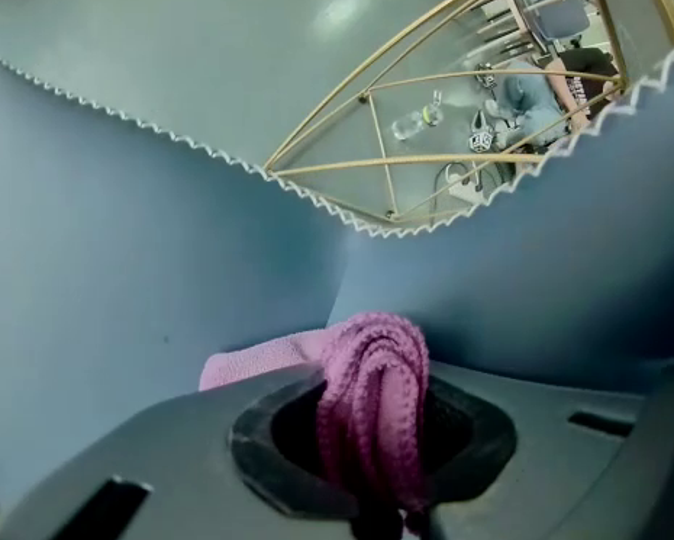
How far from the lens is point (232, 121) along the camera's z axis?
0.48m

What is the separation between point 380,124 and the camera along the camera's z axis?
65.4 centimetres

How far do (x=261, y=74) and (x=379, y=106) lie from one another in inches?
15.69

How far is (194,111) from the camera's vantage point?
437 millimetres

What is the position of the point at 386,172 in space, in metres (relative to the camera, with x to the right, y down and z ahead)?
(0.166, -0.339, 0.701)

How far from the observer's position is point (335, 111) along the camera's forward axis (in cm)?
58.6

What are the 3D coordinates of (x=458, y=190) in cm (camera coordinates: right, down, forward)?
(47.6, -30.9, 74.9)

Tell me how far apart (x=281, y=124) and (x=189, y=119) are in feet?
0.81

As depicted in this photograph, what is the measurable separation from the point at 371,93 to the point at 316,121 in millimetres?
240

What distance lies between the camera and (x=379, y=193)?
698 mm

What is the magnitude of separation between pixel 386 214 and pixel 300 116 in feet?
1.36

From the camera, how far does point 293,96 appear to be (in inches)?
21.20

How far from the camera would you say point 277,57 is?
0.49 m

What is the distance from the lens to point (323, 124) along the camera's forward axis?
0.59m

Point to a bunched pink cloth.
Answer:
(367, 381)
